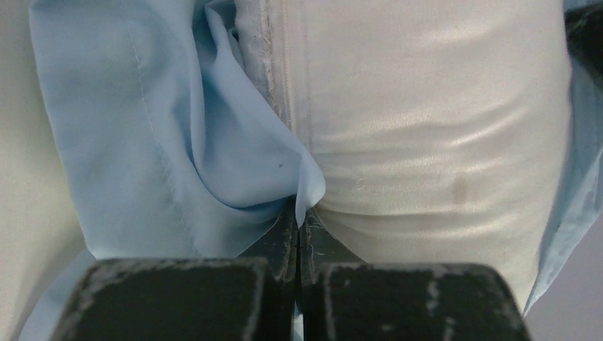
Depth to the pillow at column 427, row 128, please. -> ~0.148 m
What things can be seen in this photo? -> A light blue cloth and a puffy off-white object like a pillow are in view, along with a gripper.
Range to the spot at pixel column 219, row 228? -> ~0.132 m
How far is the pillow at column 427, row 128 from the spot at pixel column 191, row 187? -> ~0.113 m
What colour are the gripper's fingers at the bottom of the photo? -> The gripper's fingers are black.
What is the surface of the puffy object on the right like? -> Wrinkled, with a stitched seam
Work out how far the blue hem at column 163, row 143 is from the camera's viewpoint. -> ~0.133 m
